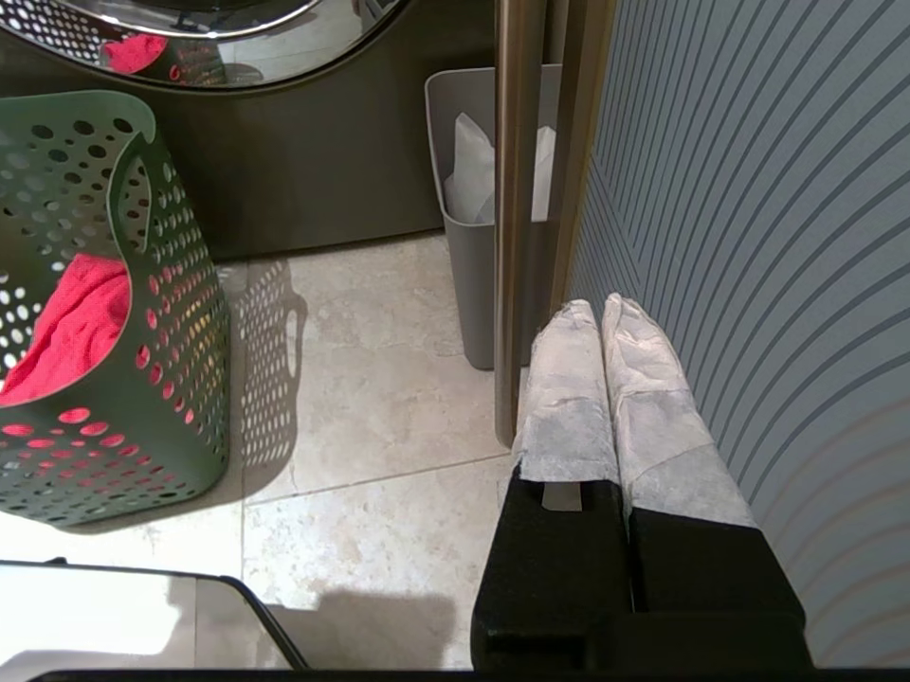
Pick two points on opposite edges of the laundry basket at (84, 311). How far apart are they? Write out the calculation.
Real span ≈ 46.2 cm
Opposite edges: (84, 92), (84, 521)
Span in the image = 521 − 92 = 429 px
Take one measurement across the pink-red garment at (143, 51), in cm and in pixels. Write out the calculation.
Real span ≈ 6.2 cm
Opposite edges: (109, 60), (166, 46)
Span in the image = √((166 − 109)² + (60 − 46)²) = 59 px
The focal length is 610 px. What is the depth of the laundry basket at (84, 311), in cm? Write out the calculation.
Depth = focal length × real span / span in the image = 610 × 46.2 / 429 = 65.7 cm
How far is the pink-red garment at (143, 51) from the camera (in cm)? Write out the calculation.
Depth = focal length × real span / span in the image = 610 × 6.2 / 59 = 64.1 cm
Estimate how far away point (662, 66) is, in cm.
30.8
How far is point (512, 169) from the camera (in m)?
0.375
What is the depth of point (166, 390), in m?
0.600
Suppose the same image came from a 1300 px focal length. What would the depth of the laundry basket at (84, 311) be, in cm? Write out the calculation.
Depth = focal length × real span / span in the image = 1300 × 46.2 / 429 = 140.0 cm
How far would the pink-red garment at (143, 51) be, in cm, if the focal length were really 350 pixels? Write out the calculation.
Depth = focal length × real span / span in the image = 350 × 6.2 / 59 = 36.8 cm
